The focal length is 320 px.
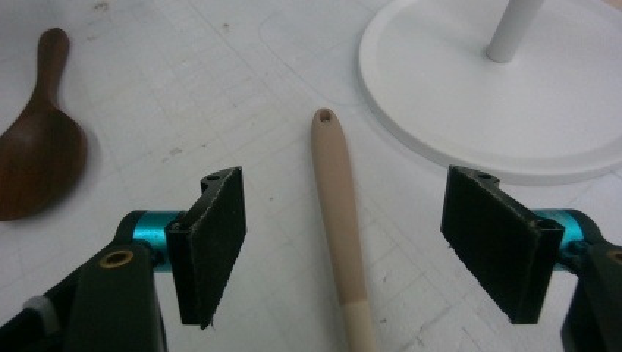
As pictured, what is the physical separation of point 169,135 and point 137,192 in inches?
1.93

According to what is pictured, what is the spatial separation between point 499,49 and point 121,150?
0.928 feet

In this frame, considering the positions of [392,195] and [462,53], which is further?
[462,53]

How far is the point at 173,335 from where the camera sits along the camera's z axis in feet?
0.54

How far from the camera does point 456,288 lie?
0.540 feet

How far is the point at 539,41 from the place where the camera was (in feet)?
0.77

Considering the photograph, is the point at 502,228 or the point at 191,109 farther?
the point at 191,109

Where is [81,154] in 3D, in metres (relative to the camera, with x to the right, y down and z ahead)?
(-0.159, -0.014, 0.219)

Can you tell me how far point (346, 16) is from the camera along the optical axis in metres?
0.29

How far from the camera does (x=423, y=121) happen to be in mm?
208

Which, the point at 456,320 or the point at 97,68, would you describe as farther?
the point at 97,68

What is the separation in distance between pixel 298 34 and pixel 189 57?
0.10 meters

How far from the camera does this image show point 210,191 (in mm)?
84

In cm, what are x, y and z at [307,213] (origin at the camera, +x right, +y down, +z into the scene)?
(-0.2, 2.3, 19.4)

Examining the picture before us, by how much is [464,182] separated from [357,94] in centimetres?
16.2

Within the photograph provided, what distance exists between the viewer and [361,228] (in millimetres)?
186

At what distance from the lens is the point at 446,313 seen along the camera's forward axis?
0.522 ft
